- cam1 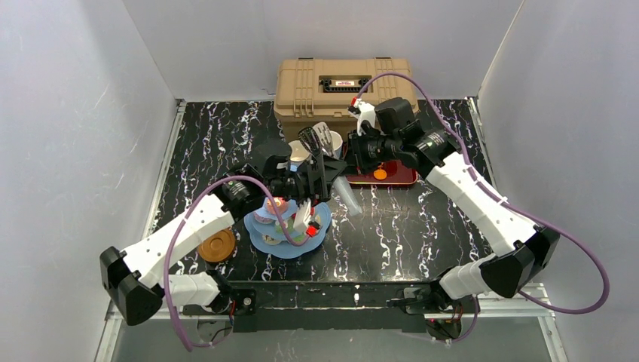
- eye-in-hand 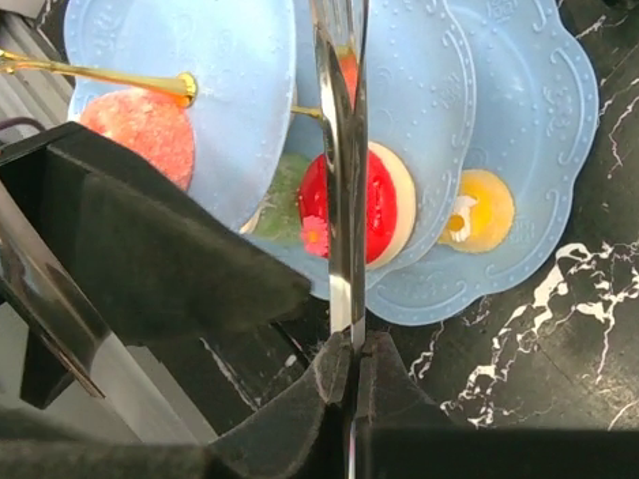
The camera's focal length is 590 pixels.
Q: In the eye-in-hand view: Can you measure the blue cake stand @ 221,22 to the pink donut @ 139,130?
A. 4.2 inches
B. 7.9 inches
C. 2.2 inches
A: C
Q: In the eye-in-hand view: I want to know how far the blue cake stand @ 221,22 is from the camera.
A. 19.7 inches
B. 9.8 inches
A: B
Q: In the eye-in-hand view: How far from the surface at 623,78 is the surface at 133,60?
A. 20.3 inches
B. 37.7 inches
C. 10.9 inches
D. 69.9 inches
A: C
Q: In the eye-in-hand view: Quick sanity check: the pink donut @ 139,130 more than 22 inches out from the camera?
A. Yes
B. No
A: B
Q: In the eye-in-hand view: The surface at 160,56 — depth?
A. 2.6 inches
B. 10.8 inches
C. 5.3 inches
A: B
